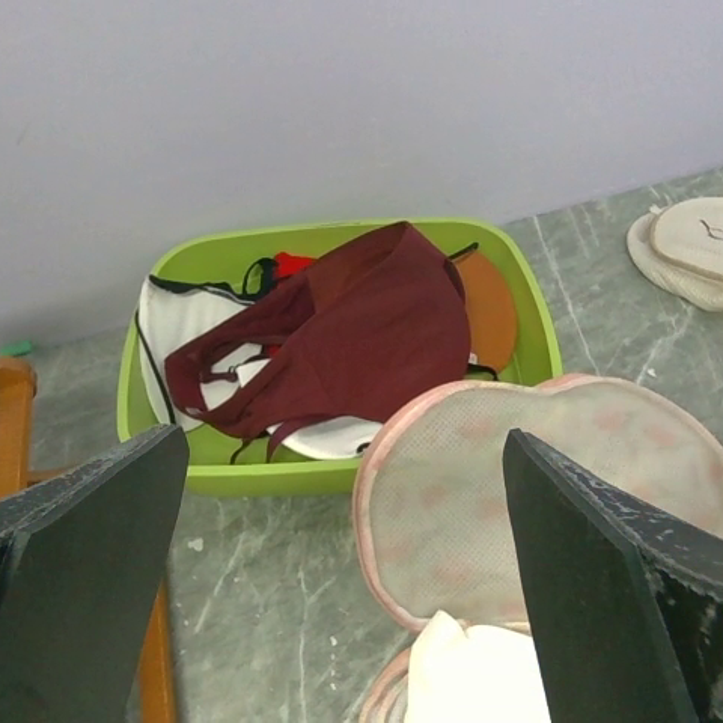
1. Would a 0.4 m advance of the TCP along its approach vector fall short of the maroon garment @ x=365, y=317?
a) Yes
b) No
b) No
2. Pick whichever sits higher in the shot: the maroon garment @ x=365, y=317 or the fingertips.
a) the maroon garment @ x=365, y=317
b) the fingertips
a) the maroon garment @ x=365, y=317
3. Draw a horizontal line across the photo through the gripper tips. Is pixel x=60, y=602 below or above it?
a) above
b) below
b) below
